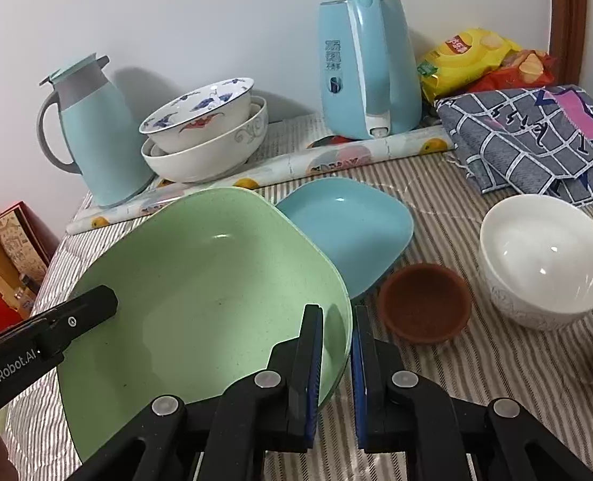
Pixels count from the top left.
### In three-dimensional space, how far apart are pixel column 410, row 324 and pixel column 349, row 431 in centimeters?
About 9.8 cm

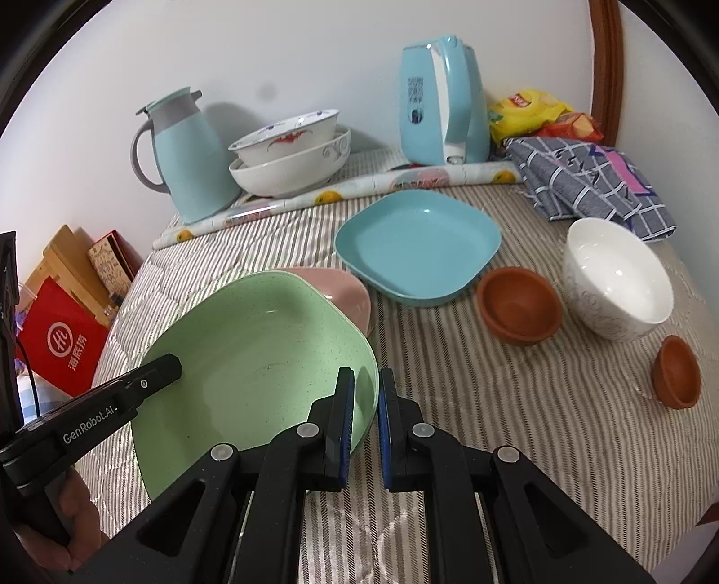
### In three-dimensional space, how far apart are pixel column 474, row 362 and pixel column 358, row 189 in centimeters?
About 26.0 cm

